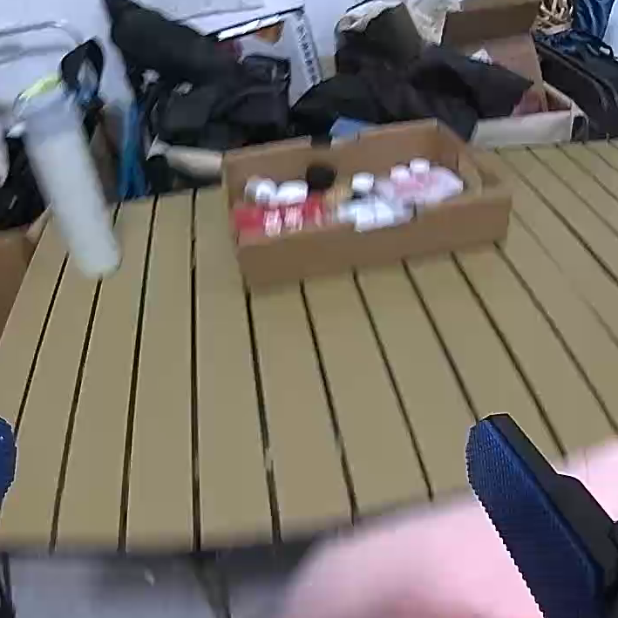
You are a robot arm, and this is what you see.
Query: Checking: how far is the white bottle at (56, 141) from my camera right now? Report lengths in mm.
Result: Somewhere near 533 mm.
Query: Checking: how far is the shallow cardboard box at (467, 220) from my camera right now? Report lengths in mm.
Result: Somewhere near 540 mm.
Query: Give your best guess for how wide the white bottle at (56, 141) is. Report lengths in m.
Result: Close to 0.066 m.
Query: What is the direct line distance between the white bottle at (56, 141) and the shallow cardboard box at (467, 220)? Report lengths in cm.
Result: Straight line: 44.5 cm.
